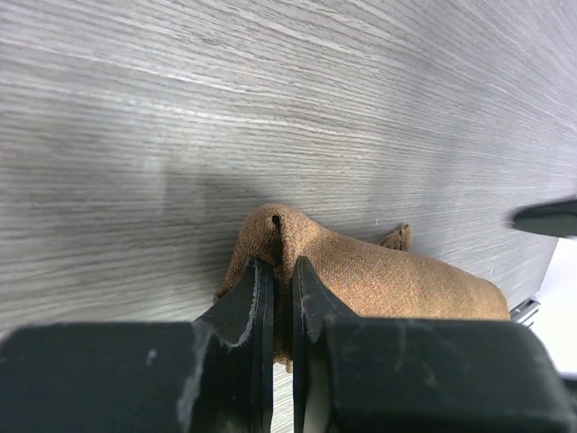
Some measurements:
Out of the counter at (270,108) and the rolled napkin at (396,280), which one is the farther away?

the rolled napkin

